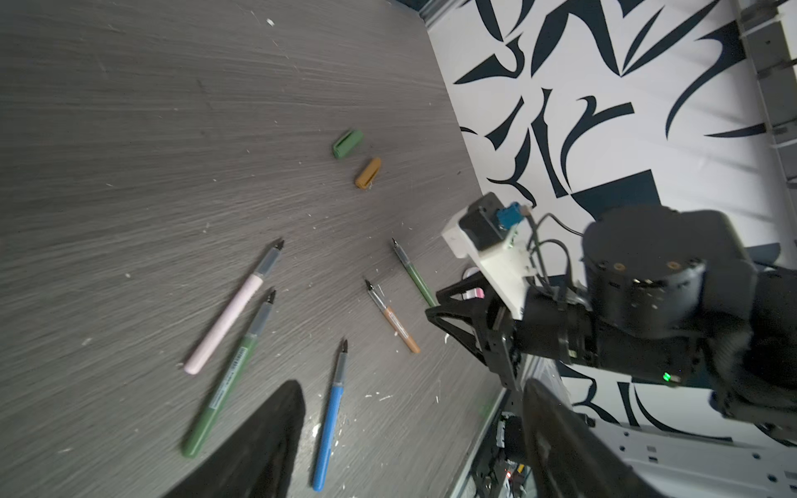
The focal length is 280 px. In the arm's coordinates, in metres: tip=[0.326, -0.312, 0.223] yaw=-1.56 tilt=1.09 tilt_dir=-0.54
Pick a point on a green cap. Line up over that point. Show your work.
Green cap: at (347, 143)
Going straight down, the gripper lands at: (230, 379)
Offset right in the picture ≈ 0.079 m
Offset up in the picture ≈ 0.260 m
Picture right, in the arm's axes = (cos(yaw), sin(yaw)) = (cos(-1.56), sin(-1.56)) = (0.011, -1.000)
Picture up, in the arm's axes = (-sin(yaw), cos(yaw)) = (1.000, 0.011)
Move = offset right × picture right + offset up × picture up = 0.079 × (0.011, -1.000) + 0.260 × (1.000, 0.011) = (0.261, -0.076) m
New position = tip + move = (0.326, -0.312) + (0.261, -0.076) = (0.587, -0.388) m
Length of the move = √(0.261² + (-0.076)²) = 0.272 m
Already lined up (within 0.02 m)? 0.272 ≥ 0.02, so no
